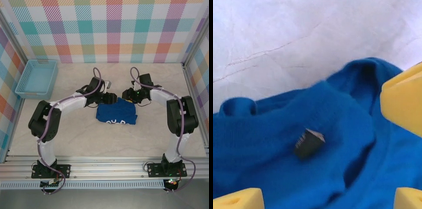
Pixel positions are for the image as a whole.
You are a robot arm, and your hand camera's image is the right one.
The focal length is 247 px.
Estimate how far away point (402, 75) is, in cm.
15.7
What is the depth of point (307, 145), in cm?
15.6
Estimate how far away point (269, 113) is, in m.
0.153
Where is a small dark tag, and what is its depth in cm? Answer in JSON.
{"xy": [309, 143], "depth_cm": 15.6}
